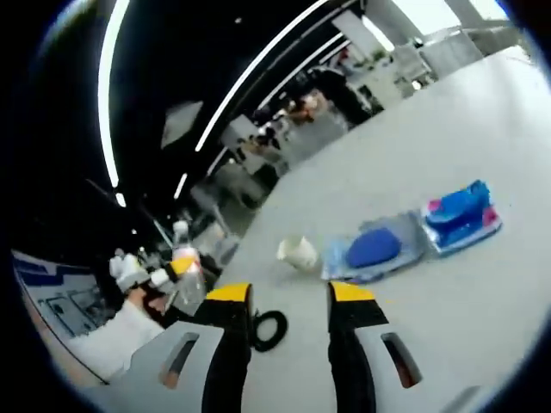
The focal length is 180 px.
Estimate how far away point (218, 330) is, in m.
0.057
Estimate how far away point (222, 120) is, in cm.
434.6
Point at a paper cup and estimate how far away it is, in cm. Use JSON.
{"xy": [300, 253], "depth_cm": 35.5}
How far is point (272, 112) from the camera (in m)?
3.475
